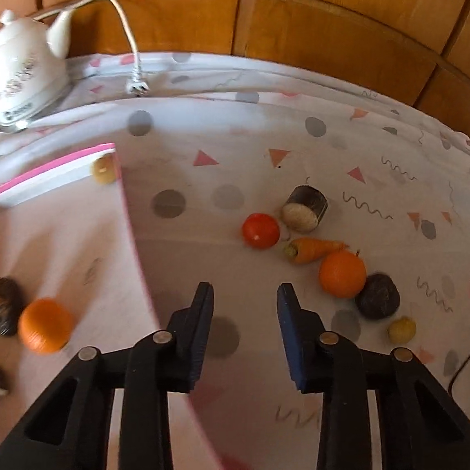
A scanner reads this picture one horizontal line at a time, beginning with the bottom line. Which of the dark fruit at pixel (378, 301) or the red tomato at pixel (260, 229) does it reach first?
the dark fruit

Which is nearer the right edge of the frame, the red tomato at pixel (260, 229) or the dark fruit at pixel (378, 301)?
the dark fruit

If this photo were rotated 180 degrees, which side would the dark fruit at pixel (378, 301) be on, right or left?
left

